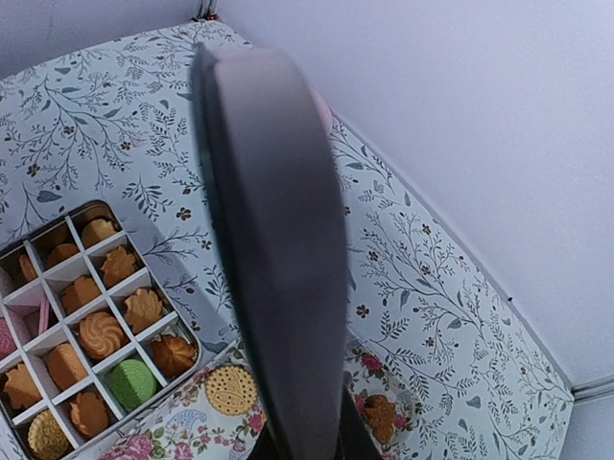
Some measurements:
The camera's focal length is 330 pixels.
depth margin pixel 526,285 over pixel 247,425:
22.1 centimeters
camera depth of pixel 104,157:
34.2 centimeters
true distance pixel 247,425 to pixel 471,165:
46.1 centimeters
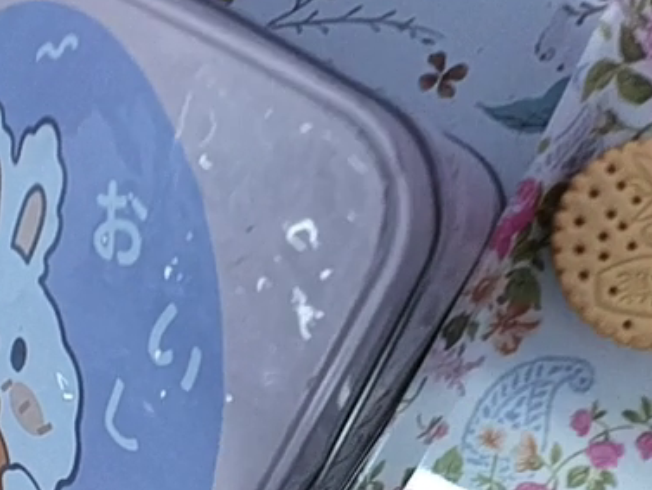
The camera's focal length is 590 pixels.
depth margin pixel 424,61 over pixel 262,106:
5.7 centimeters
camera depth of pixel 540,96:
13.7 centimeters
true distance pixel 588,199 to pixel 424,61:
5.8 centimeters
